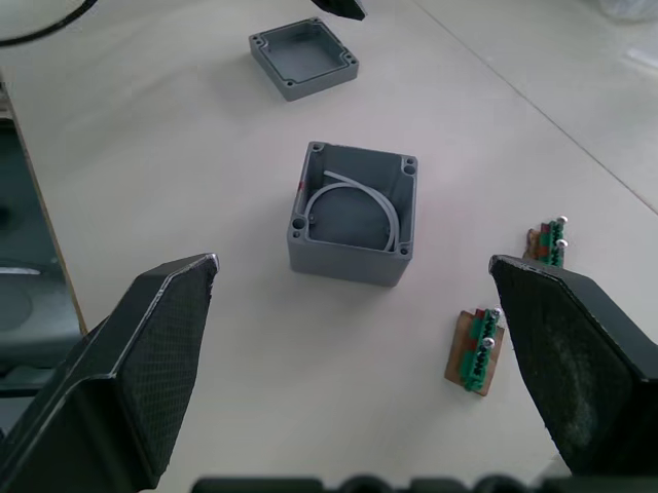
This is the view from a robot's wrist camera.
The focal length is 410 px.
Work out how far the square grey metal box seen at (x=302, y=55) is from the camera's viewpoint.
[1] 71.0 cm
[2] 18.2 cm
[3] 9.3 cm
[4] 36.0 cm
[4]
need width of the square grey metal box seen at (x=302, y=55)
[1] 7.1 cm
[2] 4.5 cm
[1]
